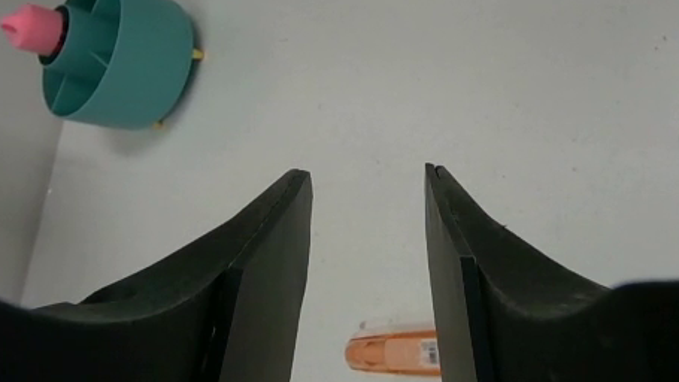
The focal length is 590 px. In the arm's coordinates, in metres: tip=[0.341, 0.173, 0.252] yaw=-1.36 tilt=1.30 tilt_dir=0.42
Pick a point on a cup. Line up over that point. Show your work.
Cup: at (117, 52)
Where the gripper would land: (628, 255)
Gap right in the picture ≈ -0.377 m
Gap up in the picture ≈ 0.191 m
Picture right, in the arm's axes = (cos(yaw), sin(yaw)) = (cos(-1.36), sin(-1.36)) = (0.209, -0.978)
Picture up, in the arm's axes = (-sin(yaw), cos(yaw)) = (0.978, 0.209)
Move = gap right × picture right + gap up × picture up = -0.377 × (0.209, -0.978) + 0.191 × (0.978, 0.209) = (0.108, 0.409) m
Target = tip + move = (0.341, 0.173) + (0.108, 0.409) = (0.449, 0.582) m
Length of the move = √(0.108² + 0.409²) = 0.423 m
Lined up already (within 0.02 m)? 0.423 ≥ 0.02, so no
